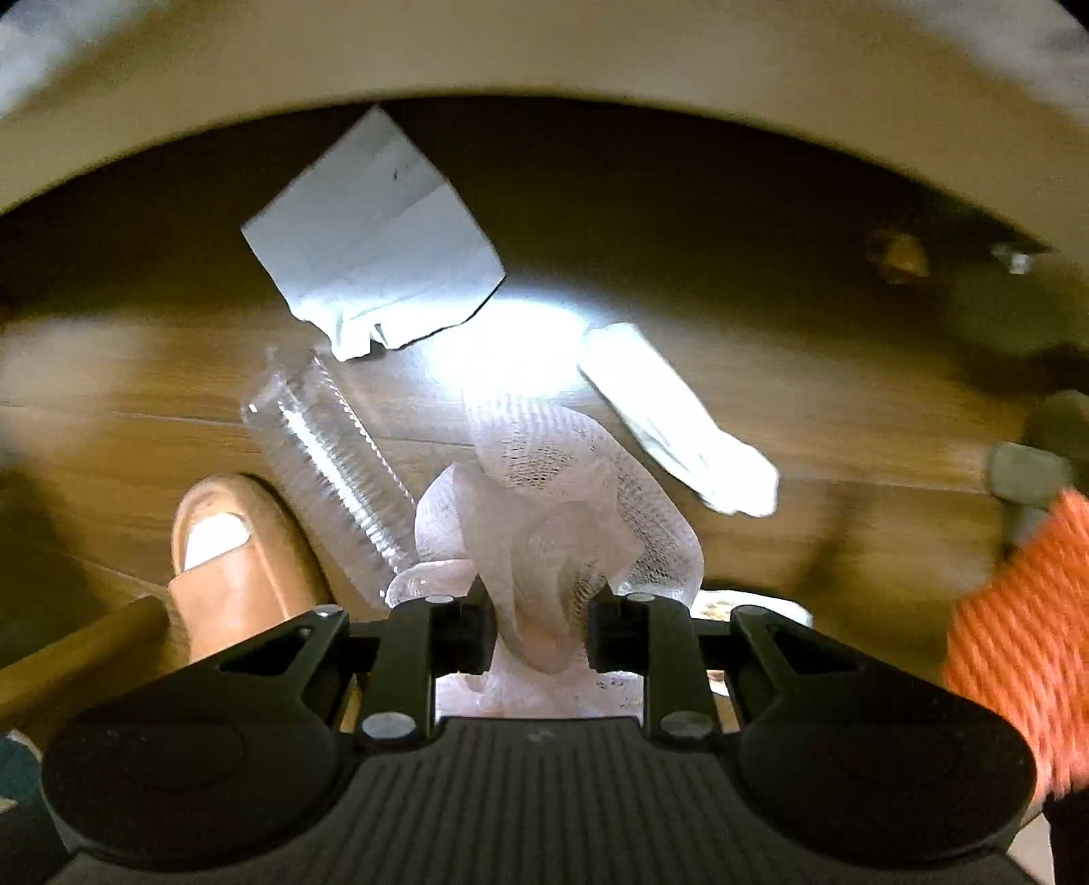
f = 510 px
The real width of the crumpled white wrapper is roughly 4.4 centimeters.
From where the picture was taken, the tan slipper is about 27.4 centimeters away.
